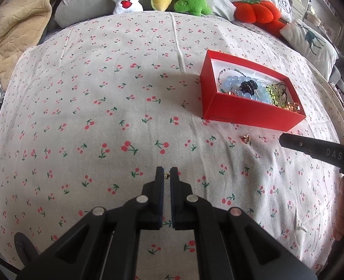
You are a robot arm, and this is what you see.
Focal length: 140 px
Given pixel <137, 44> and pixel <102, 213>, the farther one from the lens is pixel <137, 44>.
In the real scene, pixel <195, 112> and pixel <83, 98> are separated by 17 centimeters, point to point.
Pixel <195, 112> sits 19 centimeters from the camera.
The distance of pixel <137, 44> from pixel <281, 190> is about 38 centimeters.
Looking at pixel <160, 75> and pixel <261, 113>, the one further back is pixel <160, 75>.
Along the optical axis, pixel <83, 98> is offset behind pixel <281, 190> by 3 centimeters.
